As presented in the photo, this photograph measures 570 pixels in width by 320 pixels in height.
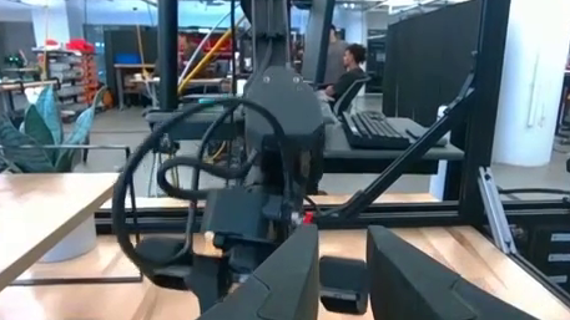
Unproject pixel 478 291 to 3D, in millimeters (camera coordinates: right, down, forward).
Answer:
(33, 22, 66)

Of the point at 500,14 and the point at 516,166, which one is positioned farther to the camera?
the point at 516,166

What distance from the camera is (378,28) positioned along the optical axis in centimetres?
406.7

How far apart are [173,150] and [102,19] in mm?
3693

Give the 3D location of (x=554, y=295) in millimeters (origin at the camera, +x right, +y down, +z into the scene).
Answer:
(335, 169, 476)

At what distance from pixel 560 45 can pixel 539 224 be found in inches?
140.62

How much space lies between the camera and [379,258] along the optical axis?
0.279 feet

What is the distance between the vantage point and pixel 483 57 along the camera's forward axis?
63.8cm

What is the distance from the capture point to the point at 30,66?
4.138 meters

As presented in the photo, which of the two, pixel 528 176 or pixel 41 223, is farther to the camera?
pixel 528 176

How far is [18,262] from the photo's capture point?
281 mm

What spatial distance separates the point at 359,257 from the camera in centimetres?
58.8

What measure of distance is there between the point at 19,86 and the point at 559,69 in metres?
4.733

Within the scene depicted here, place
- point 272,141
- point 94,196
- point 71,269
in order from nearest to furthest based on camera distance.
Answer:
point 272,141 < point 94,196 < point 71,269

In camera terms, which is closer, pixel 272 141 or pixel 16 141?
pixel 272 141

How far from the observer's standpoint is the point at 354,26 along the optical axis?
405.3 centimetres

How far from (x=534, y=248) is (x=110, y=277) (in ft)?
2.337

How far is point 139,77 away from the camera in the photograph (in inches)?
166.32

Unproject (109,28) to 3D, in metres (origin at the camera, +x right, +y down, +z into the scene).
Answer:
(-1.738, -1.309, 4.119)

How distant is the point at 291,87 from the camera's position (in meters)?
0.319

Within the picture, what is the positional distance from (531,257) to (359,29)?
12.050 ft

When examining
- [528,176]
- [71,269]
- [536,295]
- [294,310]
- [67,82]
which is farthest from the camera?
[67,82]

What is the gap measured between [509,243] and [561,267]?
224 millimetres
